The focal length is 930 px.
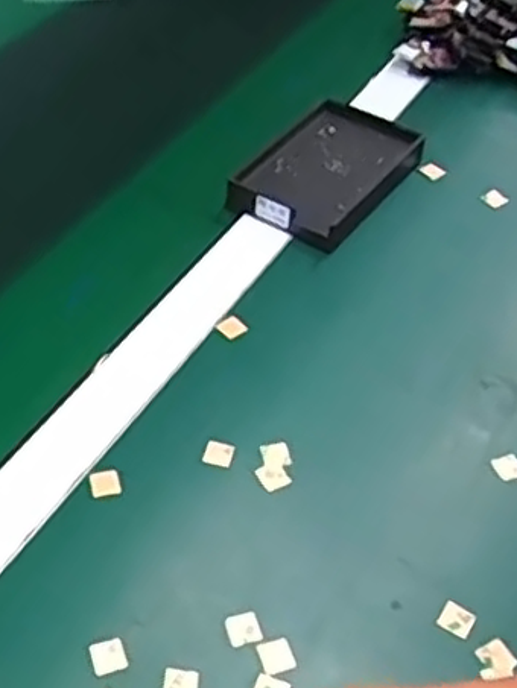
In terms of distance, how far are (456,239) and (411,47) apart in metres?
0.245

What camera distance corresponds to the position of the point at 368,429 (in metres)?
0.549

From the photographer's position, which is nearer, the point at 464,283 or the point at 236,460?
the point at 236,460

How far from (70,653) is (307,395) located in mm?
205

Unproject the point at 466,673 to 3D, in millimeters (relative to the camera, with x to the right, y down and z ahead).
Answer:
(99, 159, 454)

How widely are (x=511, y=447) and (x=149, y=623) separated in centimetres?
23.4

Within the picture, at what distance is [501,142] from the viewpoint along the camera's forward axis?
2.483 feet

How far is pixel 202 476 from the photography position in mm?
519

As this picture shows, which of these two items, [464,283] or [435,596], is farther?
[464,283]

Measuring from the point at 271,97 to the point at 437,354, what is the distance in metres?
0.402

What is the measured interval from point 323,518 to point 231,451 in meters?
0.065

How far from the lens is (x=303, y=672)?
17.61 inches

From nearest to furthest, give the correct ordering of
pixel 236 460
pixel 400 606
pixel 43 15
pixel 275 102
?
pixel 400 606 → pixel 236 460 → pixel 275 102 → pixel 43 15

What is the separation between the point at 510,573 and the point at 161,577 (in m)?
0.182

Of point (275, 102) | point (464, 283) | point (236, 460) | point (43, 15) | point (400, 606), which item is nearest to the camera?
point (400, 606)

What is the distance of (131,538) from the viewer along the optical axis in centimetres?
48.8

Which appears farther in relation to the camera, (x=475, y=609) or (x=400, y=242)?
(x=400, y=242)

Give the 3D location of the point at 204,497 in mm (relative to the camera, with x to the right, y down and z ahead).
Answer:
(-30, 85, 509)

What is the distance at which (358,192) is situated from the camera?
685 mm

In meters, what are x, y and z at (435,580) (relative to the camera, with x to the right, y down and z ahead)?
(0.090, 0.122, 0.486)

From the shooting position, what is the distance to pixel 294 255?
0.658 metres

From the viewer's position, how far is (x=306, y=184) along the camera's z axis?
68.2 cm

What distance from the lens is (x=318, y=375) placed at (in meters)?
0.571
